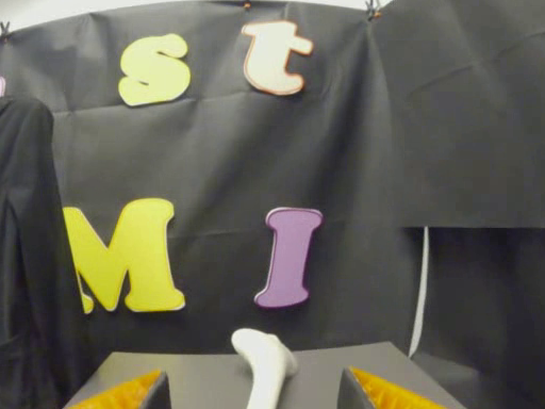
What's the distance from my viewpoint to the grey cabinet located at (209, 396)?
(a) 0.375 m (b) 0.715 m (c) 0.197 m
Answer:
a
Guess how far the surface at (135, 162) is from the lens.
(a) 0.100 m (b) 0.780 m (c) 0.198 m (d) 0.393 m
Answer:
b
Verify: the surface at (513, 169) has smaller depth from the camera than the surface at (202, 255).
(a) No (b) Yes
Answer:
b
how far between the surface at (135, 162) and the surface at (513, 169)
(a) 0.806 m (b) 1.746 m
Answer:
a
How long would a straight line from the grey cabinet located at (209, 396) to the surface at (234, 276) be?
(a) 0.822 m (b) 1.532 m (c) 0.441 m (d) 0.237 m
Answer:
c
